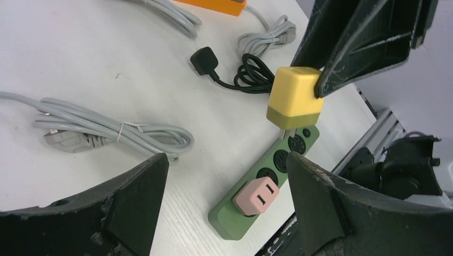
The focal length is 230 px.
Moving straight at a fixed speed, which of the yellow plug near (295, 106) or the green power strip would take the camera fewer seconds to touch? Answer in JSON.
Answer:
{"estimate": "the yellow plug"}
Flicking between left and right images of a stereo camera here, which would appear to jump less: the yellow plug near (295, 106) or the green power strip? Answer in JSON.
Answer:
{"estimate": "the green power strip"}
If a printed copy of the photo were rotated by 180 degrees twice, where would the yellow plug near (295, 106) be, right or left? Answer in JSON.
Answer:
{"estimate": "right"}
